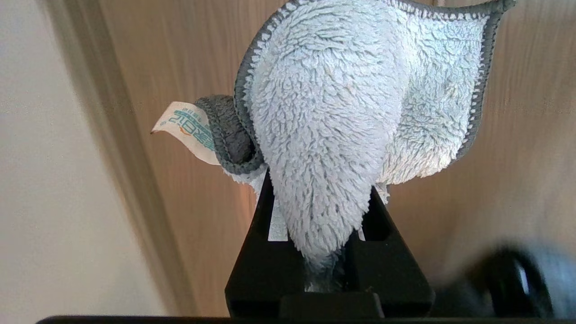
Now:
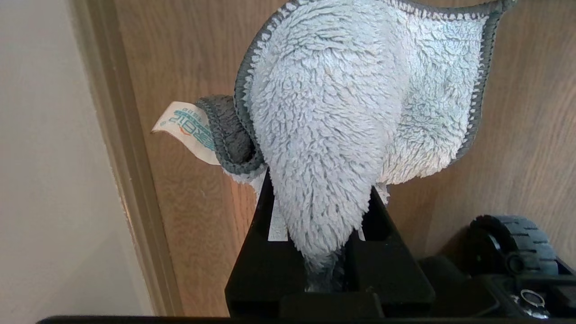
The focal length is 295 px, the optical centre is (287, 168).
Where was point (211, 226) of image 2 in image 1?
[221, 242]
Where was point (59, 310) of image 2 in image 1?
out of view
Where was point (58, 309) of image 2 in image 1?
out of view
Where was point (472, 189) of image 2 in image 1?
[498, 210]
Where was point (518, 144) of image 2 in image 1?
[554, 166]
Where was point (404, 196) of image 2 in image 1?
[422, 217]
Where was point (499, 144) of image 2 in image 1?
[532, 166]
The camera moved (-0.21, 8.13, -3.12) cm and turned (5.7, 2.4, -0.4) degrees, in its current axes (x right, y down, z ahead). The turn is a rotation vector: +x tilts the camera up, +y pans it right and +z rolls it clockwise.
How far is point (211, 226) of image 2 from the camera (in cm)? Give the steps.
In image 1: (221, 242)
Lens distortion: small
Without the rotation = (221, 242) rotated by (-5.7, -2.4, 0.4) degrees = (205, 275)
Parallax in y = 275 - 226 = 49 px
Pixels from centre = 275 - 168 = 107 px
Depth = (focal length · move down - pixels from centre · move ahead) / parallax = (295 · 8.13 - 107 · (-3.12)) / 49 = (2398.35 - (-333.84)) / 49 = 2732.19 / 49 = 55.8 cm
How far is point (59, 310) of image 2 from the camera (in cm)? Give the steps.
In image 1: out of view, so can't triangulate
Estimated depth ≈ 34.4 cm
